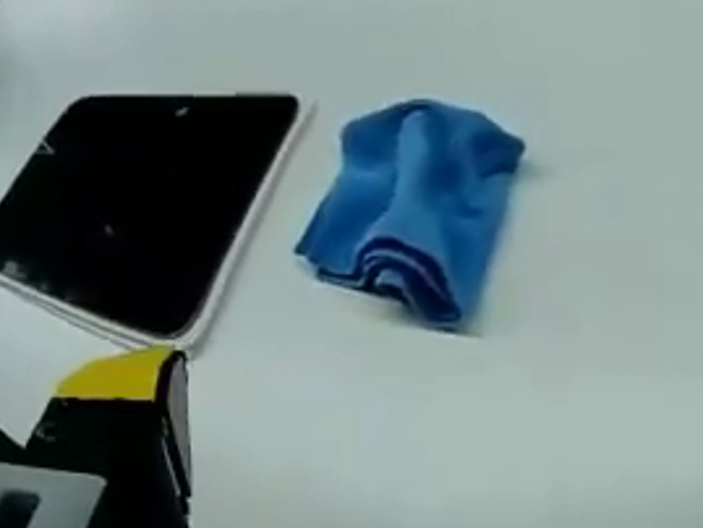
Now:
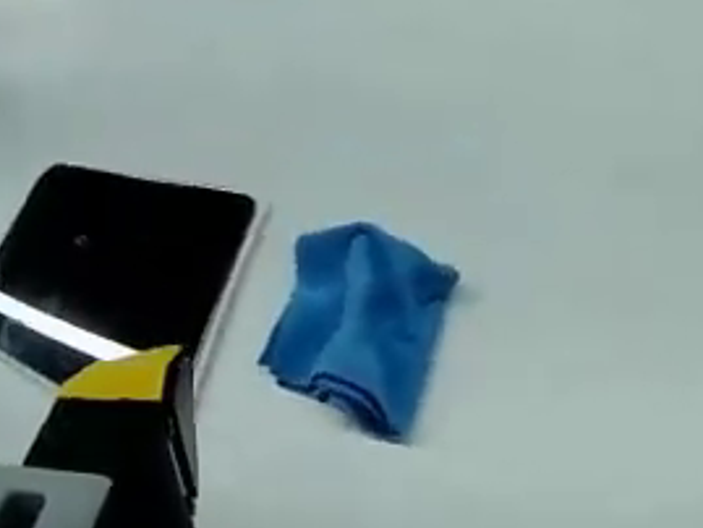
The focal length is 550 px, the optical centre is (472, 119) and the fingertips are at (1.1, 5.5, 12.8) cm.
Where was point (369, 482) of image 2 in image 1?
[418, 386]
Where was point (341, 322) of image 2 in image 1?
[392, 199]
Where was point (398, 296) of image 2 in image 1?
[458, 168]
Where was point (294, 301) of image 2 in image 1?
[338, 184]
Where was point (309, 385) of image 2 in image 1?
[355, 270]
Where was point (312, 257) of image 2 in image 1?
[359, 141]
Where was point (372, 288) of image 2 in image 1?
[429, 160]
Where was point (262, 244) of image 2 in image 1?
[304, 139]
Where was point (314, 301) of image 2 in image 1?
[362, 181]
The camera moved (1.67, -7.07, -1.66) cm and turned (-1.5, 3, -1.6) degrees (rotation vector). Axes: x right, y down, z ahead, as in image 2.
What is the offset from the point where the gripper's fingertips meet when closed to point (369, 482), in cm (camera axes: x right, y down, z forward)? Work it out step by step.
In image 1: (418, 386)
Lens distortion: too large to triangulate
Depth: about 20.0 cm
Right of the camera: about -4.5 cm
Down from the camera: about 15.9 cm
Offset = (right, down, depth) - fingertips = (-4.5, 15.9, 20.0) - (1.1, 5.5, 12.8) = (-5.6, 10.4, 7.2) cm
Between the fingers? no
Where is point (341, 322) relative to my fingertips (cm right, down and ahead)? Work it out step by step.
In image 1: (392, 199)
Lens distortion: too large to triangulate
Depth: about 24.0 cm
Right of the camera: about -6.2 cm
Down from the camera: about 9.5 cm
Offset = (right, down, depth) - fingertips = (-6.2, 9.5, 24.0) - (1.1, 5.5, 12.8) = (-7.3, 4.0, 11.2) cm
Between the fingers? no
